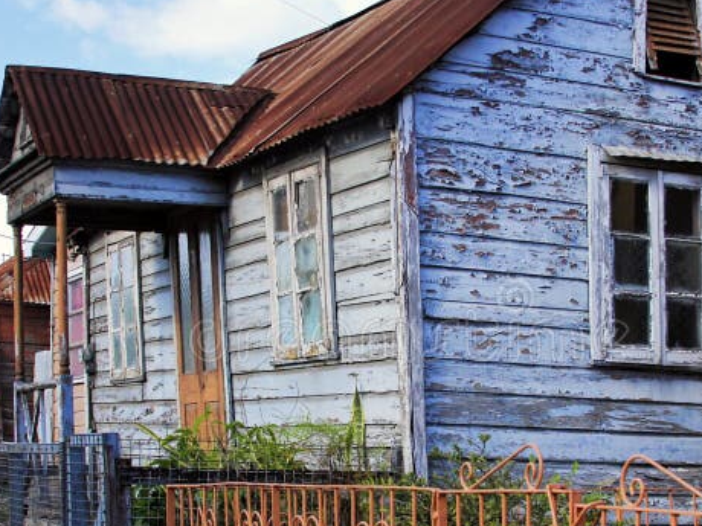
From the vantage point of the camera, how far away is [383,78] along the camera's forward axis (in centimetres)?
962

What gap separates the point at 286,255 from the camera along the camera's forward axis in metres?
11.0

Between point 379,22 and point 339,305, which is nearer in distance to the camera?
point 339,305

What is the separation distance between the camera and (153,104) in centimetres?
1240

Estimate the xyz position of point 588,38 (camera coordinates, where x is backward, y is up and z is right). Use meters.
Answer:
(-10.18, 1.77, 1.87)

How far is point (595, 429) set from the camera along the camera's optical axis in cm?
967

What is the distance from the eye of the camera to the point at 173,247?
43.2ft

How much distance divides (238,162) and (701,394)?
14.3 ft

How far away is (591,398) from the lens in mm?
9679

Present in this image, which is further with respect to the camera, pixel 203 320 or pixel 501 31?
pixel 203 320

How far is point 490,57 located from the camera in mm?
9776

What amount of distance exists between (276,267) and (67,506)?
321cm

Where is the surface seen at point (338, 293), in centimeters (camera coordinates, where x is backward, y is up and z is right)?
(-1013, -24, -10)

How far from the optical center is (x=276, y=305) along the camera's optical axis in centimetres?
1109

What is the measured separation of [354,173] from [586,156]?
5.91 ft

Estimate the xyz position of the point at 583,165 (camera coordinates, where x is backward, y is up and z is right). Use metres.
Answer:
(-9.98, 0.76, 1.80)

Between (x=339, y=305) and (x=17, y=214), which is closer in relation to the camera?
(x=339, y=305)

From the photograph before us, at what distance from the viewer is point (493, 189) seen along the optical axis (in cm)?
960

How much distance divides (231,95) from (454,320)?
449 centimetres

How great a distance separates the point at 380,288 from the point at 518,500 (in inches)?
98.9

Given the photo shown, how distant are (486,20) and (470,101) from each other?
644 mm
